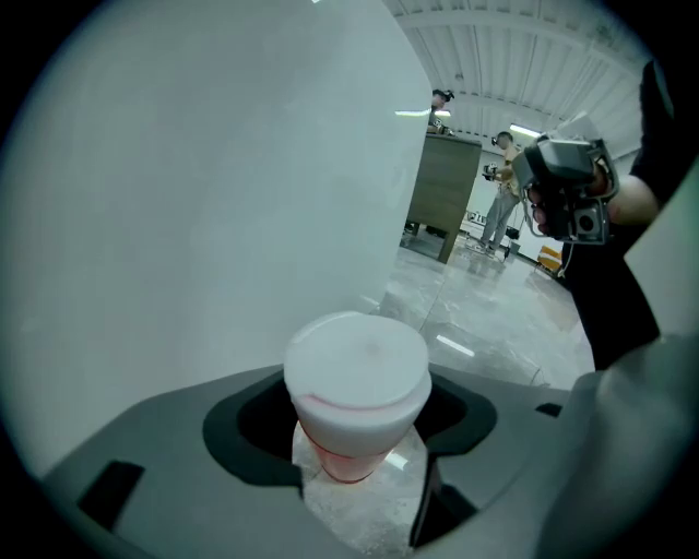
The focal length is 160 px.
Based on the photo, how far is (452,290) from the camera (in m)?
0.64

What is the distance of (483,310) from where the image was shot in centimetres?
54.2

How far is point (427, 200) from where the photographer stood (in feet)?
2.97

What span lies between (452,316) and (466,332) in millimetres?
72

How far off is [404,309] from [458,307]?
9.11 inches

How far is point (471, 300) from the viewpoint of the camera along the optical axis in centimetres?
59.5

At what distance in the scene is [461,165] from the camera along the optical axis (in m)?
0.72

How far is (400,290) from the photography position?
1.863 ft

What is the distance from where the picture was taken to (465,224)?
13.403 feet

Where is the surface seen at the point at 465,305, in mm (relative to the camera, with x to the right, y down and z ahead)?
(431, 91, 555)

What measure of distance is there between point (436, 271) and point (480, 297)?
260 mm

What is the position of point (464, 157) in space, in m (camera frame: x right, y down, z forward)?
(0.634, -0.700, 0.698)

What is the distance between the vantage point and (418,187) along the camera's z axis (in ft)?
2.99

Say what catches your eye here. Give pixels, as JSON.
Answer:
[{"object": "bottle", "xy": [358, 378]}, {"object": "tub wall", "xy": [197, 186]}]

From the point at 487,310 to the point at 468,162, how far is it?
81.2 cm
